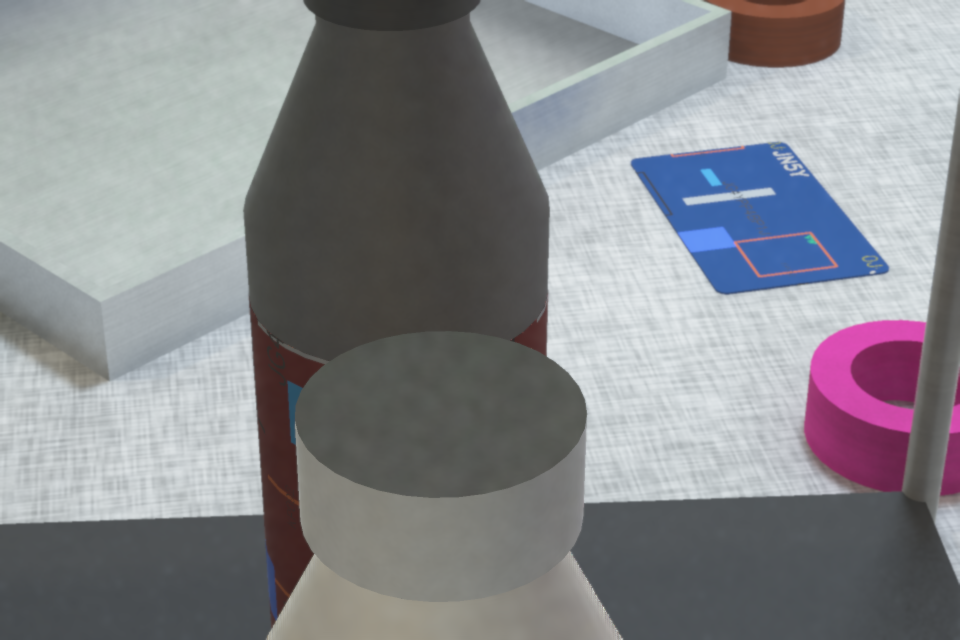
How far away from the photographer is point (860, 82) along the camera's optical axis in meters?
0.699

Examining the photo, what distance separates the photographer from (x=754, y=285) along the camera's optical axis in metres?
0.581

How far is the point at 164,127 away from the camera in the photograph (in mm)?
661

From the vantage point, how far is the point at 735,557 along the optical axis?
463 mm

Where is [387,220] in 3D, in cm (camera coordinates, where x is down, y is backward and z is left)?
(-1.6, -33.1, 1.5)

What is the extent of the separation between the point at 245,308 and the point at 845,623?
205mm

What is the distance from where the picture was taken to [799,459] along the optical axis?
0.511 m

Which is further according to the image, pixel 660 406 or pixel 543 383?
pixel 660 406

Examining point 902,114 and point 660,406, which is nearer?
point 660,406

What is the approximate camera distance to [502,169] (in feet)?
1.113

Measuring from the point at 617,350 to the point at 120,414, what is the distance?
13.6 centimetres

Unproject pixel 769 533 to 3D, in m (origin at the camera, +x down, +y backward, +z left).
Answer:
(0.050, -0.470, -0.068)

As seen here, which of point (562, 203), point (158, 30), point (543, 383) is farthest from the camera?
point (158, 30)

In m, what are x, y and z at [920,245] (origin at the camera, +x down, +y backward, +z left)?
(-0.022, -0.603, -0.132)

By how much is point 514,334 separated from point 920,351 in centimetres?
20.5

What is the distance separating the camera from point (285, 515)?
1.219 ft

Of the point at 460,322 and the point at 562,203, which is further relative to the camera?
the point at 562,203

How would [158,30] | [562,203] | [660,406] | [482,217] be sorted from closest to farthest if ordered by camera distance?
[482,217], [660,406], [562,203], [158,30]

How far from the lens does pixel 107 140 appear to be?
25.72 inches

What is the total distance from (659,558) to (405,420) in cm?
26.6

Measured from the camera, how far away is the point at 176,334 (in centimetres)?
55.1

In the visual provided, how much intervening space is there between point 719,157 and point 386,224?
1.092ft

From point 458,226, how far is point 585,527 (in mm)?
155
